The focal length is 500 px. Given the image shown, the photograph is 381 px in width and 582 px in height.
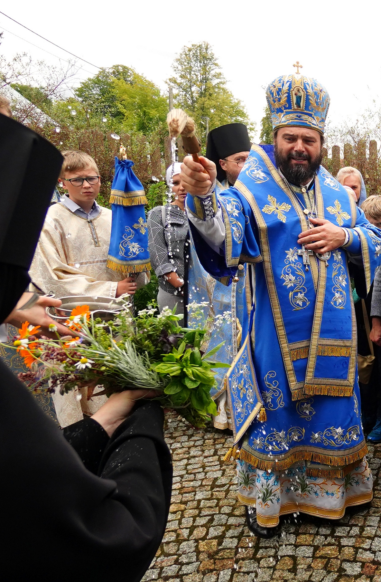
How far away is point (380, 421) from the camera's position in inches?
165

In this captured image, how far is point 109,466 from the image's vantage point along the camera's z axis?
1236mm

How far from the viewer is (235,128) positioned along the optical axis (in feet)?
15.0

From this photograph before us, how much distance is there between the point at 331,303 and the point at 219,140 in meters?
2.27

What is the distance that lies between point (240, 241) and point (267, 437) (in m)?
1.17

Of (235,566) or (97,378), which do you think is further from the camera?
(235,566)

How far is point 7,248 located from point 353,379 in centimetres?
254

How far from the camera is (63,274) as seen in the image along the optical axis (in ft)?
11.0

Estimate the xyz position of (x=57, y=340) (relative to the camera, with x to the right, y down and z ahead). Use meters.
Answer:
(-0.44, 0.16, 1.67)

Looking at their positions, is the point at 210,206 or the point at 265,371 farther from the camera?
the point at 265,371

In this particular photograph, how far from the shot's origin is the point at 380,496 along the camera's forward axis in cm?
327

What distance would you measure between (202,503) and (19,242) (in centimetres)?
292

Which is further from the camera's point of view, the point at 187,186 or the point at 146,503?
the point at 187,186

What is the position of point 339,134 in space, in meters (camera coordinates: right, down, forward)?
(3.42, -3.58, 11.44)

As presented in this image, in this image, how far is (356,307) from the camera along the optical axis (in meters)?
4.27

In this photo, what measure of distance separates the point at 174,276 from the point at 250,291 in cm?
170

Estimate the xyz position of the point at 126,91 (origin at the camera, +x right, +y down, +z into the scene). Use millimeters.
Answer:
(-3847, -12082, 30247)

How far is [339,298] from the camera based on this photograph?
2.97 meters

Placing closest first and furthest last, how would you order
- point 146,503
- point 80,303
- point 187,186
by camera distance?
1. point 146,503
2. point 187,186
3. point 80,303

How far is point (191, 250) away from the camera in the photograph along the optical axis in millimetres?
4725

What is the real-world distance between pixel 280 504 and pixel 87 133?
8105 mm

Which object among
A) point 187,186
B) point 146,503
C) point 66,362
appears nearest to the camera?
point 146,503

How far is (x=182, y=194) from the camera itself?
15.3ft
